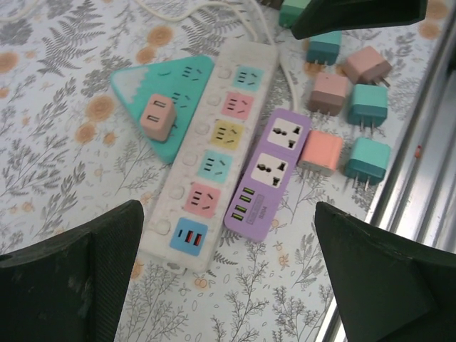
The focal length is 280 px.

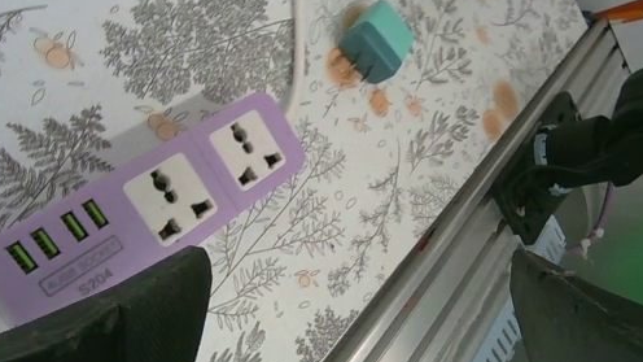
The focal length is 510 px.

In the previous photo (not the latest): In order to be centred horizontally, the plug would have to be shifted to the left.
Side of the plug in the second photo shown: left.
